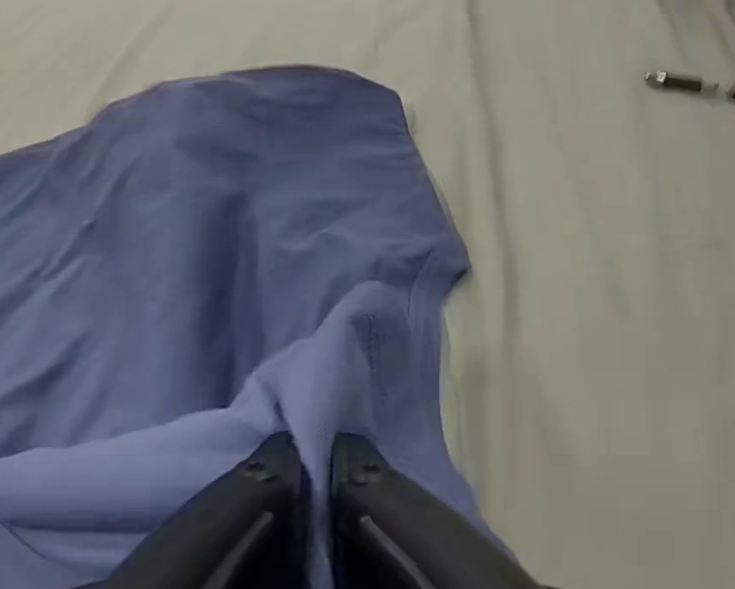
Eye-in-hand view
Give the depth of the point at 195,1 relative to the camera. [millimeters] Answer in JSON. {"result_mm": 467}
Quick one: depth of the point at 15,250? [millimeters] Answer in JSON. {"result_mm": 279}
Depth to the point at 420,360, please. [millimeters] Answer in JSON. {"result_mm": 230}
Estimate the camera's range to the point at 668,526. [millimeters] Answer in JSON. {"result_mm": 187}
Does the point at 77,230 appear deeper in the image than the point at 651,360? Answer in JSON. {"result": true}
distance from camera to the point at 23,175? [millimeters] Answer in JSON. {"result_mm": 309}
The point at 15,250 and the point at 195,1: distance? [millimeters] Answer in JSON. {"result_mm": 365}
